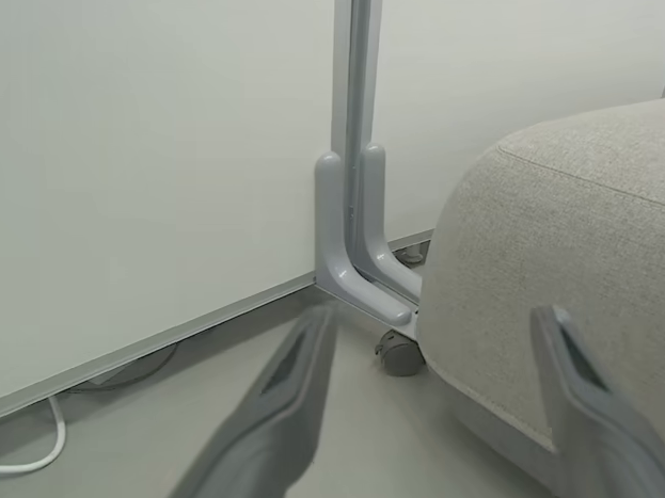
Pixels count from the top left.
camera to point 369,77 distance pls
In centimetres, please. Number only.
68
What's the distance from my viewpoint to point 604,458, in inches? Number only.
2
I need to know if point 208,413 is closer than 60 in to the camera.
yes
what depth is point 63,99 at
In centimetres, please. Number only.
48
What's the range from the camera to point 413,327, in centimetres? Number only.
66
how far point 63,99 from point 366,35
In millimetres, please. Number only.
336
